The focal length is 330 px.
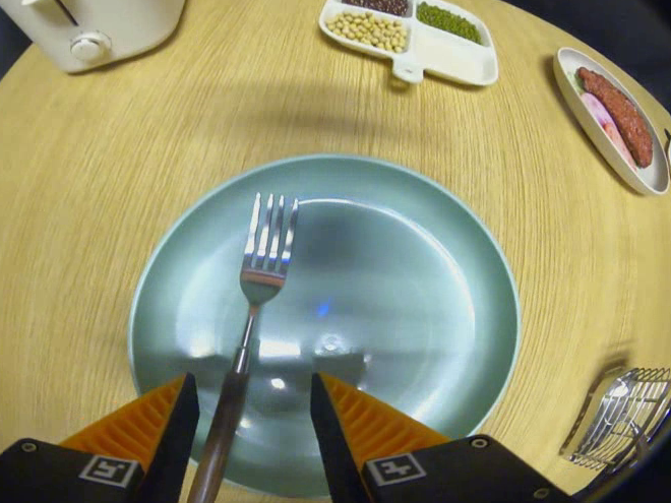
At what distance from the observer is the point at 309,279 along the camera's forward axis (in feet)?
0.574

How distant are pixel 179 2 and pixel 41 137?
0.200 meters

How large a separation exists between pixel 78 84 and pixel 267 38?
0.592ft

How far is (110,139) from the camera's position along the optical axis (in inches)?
7.46

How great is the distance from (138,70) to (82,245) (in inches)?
7.05

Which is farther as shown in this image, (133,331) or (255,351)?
(255,351)

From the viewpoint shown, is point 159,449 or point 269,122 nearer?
point 159,449

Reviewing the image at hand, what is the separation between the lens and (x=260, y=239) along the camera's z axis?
0.562ft

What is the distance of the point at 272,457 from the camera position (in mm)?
150

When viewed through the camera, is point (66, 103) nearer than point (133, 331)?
No

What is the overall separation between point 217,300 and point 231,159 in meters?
0.101

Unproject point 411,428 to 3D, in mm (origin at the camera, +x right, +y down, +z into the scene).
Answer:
(30, 68, 97)

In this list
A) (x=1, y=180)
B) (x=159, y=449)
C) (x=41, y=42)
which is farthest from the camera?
(x=1, y=180)

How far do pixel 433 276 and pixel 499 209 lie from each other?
7.8cm

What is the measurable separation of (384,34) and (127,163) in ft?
0.767

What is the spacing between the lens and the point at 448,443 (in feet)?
0.256

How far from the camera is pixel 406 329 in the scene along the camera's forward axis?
17.5 centimetres

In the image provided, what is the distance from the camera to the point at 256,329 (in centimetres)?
16.6

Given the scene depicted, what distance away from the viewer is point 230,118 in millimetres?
201

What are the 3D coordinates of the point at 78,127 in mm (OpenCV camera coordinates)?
(-197, -116, 189)

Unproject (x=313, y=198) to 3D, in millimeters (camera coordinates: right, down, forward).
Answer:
(-11, -33, 178)

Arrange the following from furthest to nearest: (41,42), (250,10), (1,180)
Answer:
(250,10), (1,180), (41,42)

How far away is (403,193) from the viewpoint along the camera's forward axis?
0.177 metres
